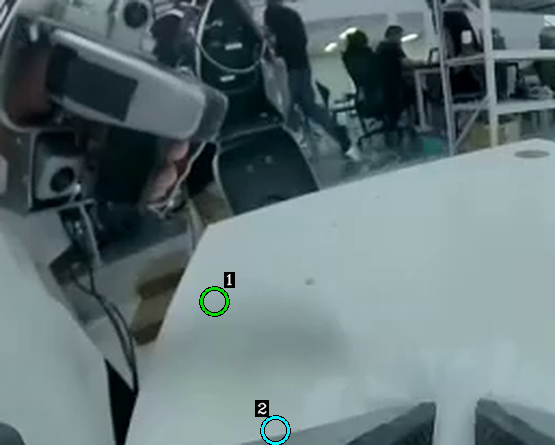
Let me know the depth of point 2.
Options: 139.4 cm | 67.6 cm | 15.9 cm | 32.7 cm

15.9 cm

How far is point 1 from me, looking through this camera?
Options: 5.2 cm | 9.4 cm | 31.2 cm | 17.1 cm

31.2 cm

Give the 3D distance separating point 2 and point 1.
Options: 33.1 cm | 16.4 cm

16.4 cm

